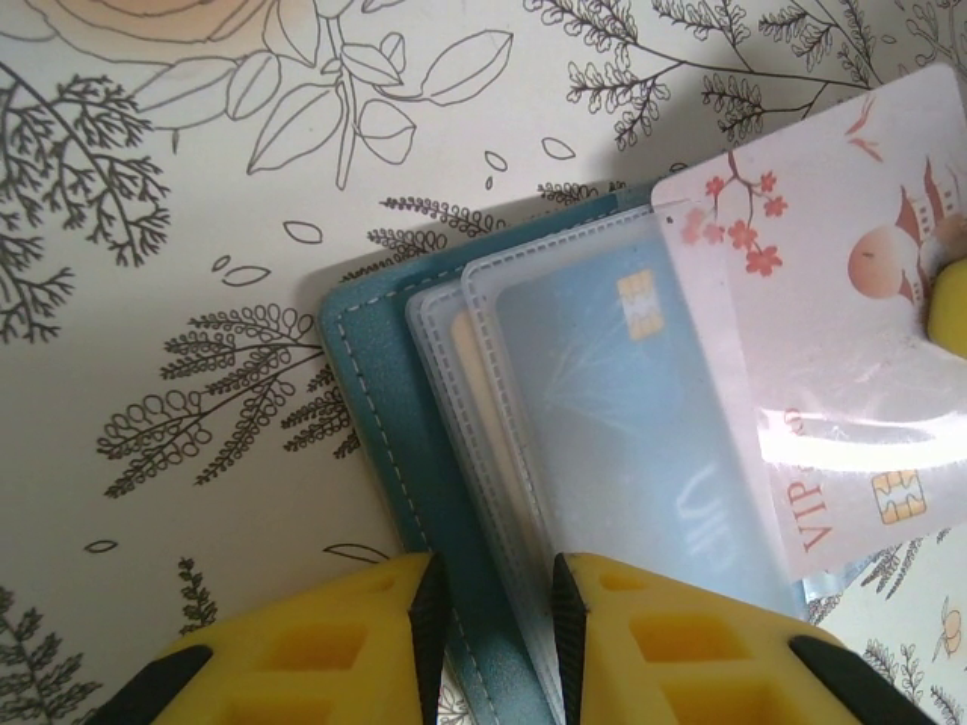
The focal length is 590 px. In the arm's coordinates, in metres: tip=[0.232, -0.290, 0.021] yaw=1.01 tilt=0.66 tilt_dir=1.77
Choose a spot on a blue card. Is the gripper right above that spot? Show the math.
Blue card: pixel (620, 425)
Spot straight below the gripper: (500, 578)
Offset right in the image ≈ 0.021 m
Offset up in the image ≈ 0.024 m
Image right, in the arm's axes = (cos(yaw), sin(yaw)) = (cos(1.01), sin(1.01)) = (0.532, 0.847)
Image up, in the arm's axes = (-sin(yaw), cos(yaw)) = (-0.847, 0.532)
Move = offset right * image right + offset up * image up = 0.021 * (0.532, 0.847) + 0.024 * (-0.847, 0.532) = (-0.009, 0.031) m
Goal = tip + move = (0.232, -0.290) + (-0.009, 0.031) = (0.223, -0.259) m
Distance to move = sqrt((-0.009)^2 + 0.031^2) = 0.032 m
Lined up (within 0.02 m)? 0.032 >= 0.02, so no
